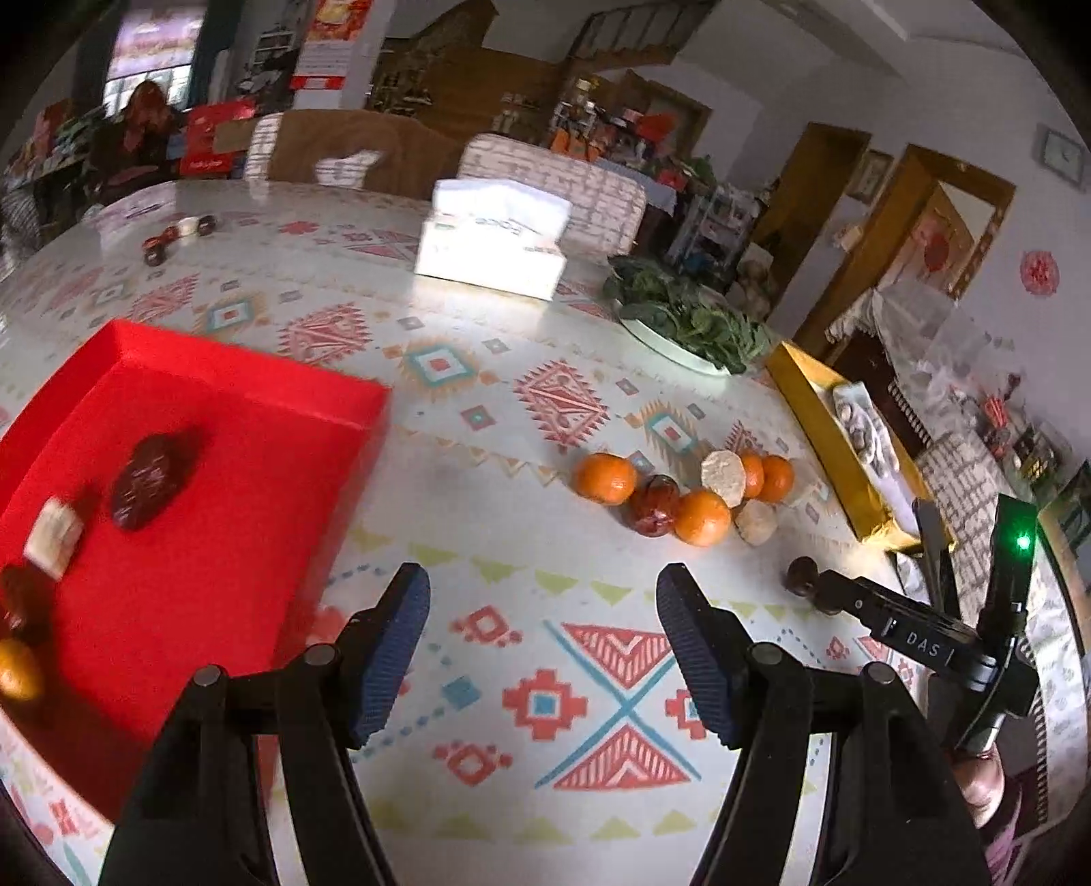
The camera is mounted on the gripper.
1. How wide is the dark brown fruit at pixel (653, 506), so I know how far to open the claw? Use cm. Answer in JSON.
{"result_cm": 2.8}
2. Is the dark brown fruit at pixel (653, 506) or the tissue box at pixel (498, 253) the nearer one? Answer in JSON.
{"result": "dark brown fruit"}
3. Guess how far the red tray is from the lens. Use cm. Answer in JSON.
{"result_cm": 13.4}
